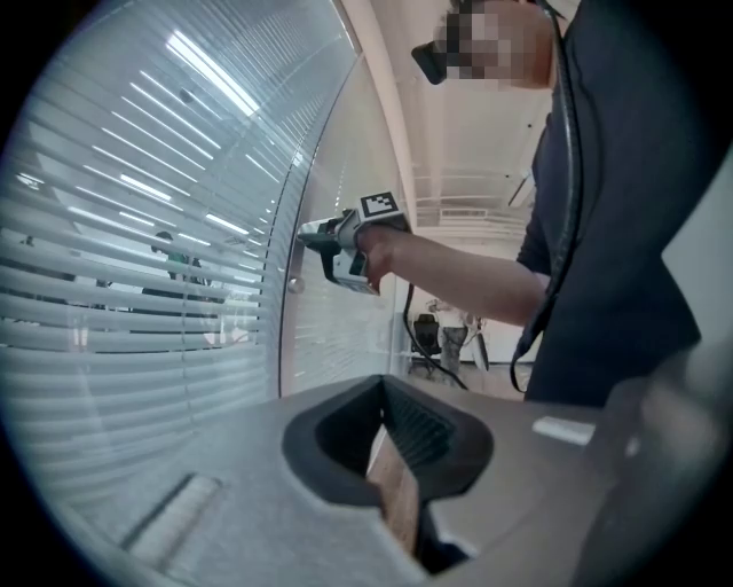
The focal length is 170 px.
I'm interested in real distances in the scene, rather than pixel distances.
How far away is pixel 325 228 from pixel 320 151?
306 millimetres

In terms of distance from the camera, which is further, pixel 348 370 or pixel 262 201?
pixel 348 370

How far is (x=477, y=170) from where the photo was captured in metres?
2.250

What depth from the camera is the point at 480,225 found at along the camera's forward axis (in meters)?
3.070

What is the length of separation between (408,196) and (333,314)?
83.55 inches

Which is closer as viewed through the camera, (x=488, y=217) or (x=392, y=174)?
(x=392, y=174)

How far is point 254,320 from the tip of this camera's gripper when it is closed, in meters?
0.262

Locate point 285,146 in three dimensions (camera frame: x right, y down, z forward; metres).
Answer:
(-0.182, -0.307, 0.280)

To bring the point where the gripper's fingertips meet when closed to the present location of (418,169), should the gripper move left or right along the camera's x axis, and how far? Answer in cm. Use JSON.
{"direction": "right", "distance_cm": 77.4}

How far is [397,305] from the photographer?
1453mm

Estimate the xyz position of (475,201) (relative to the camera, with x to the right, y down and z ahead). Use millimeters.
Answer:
(2089, -1812, 2940)

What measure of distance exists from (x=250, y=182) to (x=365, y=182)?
0.603 metres

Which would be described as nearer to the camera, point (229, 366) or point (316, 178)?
point (229, 366)

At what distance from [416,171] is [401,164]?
1396mm

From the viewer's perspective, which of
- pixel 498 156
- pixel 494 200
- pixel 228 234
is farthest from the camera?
pixel 494 200

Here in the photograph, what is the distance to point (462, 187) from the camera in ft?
8.863

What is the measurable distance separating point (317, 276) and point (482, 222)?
3.797m

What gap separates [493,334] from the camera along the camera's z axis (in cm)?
285.6

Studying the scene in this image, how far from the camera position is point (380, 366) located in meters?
1.077

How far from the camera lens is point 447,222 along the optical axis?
3260mm

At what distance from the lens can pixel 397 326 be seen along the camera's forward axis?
1490 mm

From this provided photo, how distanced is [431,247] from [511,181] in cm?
358.6

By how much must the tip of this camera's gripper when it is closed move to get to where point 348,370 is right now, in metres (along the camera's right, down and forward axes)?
(-0.097, 0.255, 0.523)

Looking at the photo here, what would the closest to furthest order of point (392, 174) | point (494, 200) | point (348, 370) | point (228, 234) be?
point (228, 234) < point (348, 370) < point (392, 174) < point (494, 200)

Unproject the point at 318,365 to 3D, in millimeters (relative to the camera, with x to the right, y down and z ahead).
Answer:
(-146, 205, 447)

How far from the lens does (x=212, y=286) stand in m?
0.194

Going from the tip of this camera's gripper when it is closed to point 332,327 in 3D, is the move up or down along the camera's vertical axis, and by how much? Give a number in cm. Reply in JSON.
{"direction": "down", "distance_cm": 5.6}
